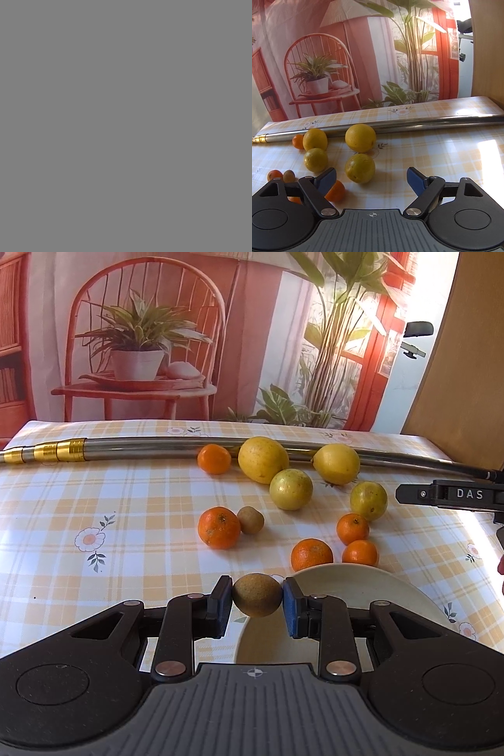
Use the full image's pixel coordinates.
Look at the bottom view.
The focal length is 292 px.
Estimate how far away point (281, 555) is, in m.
0.27
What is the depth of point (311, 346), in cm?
66.3
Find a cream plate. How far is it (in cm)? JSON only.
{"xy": [368, 586], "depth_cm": 23.8}
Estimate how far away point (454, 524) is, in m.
0.37
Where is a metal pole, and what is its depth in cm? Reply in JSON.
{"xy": [144, 444], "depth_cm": 33.9}
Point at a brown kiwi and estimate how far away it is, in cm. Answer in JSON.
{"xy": [257, 595], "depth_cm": 13.1}
